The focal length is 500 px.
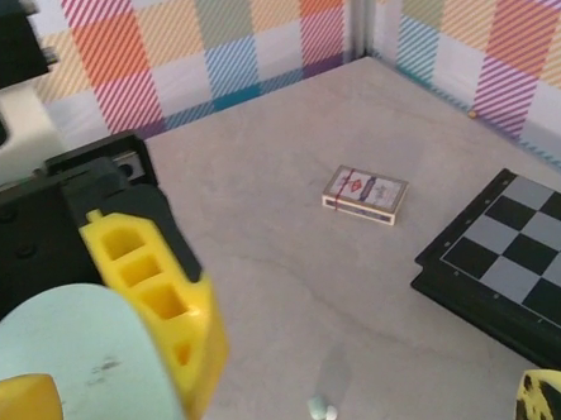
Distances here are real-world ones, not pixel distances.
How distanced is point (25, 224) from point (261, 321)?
35.6cm

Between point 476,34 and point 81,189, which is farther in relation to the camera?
point 476,34

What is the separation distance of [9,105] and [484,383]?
421 mm

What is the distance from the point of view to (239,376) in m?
0.45

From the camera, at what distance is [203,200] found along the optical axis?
626mm

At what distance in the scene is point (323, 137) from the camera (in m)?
0.70

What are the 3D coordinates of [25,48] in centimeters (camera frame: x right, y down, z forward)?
(-6.8, -4.3, 13.2)

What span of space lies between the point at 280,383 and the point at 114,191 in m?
0.33

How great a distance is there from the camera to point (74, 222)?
164 millimetres

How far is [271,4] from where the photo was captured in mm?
778

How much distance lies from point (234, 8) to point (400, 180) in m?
0.37

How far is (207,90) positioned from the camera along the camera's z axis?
0.81 m

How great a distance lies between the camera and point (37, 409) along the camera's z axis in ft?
0.28

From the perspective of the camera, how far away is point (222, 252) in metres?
0.56

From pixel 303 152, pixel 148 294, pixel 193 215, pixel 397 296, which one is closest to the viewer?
pixel 148 294

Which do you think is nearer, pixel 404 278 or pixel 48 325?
pixel 48 325

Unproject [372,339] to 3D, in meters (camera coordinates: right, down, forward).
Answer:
(0.087, 0.122, 0.468)

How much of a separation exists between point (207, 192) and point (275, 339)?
0.767 ft

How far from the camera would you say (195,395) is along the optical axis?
0.406ft

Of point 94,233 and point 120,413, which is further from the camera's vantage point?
point 94,233

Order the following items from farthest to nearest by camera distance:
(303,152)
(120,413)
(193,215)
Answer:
(303,152) → (193,215) → (120,413)

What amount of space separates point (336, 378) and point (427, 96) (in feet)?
1.58

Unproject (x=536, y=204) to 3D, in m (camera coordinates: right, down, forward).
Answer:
(0.269, -0.006, 0.521)
